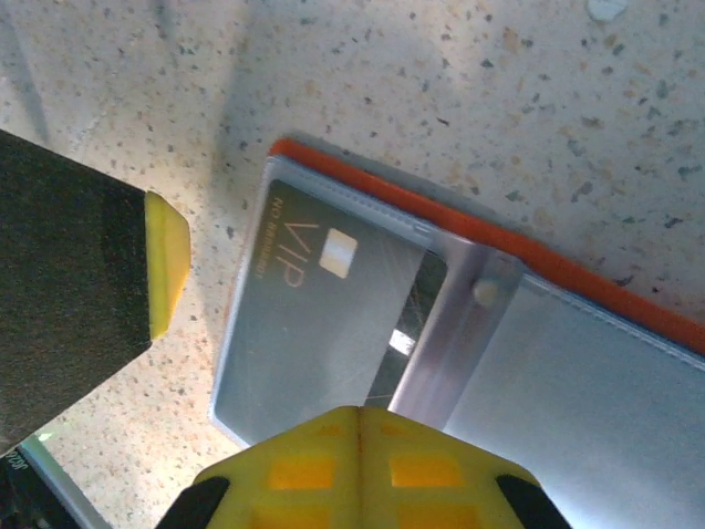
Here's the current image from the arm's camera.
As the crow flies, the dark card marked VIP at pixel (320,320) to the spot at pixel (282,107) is 6 cm.
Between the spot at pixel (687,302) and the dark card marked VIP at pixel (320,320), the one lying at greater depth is the dark card marked VIP at pixel (320,320).
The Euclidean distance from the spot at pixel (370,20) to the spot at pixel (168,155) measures 9 cm.
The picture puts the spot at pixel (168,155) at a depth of 15 cm.
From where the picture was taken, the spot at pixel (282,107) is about 13 cm away.
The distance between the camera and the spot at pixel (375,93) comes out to 11 cm.
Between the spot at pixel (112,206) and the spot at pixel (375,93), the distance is 7 cm.
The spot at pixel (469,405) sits 10 cm from the camera.
